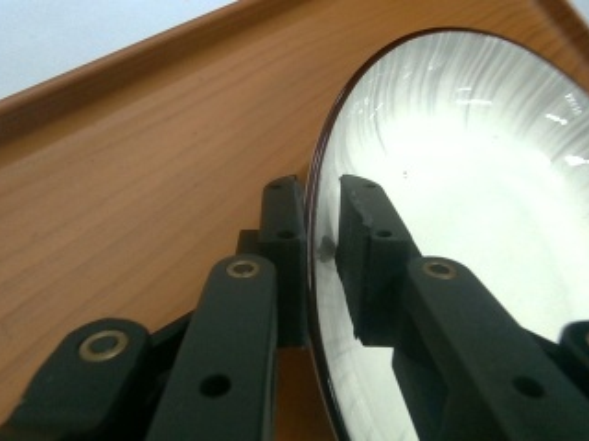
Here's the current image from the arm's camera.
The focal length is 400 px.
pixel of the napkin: Napkin not found
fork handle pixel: No fork handle in view
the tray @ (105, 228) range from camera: 10.7 cm
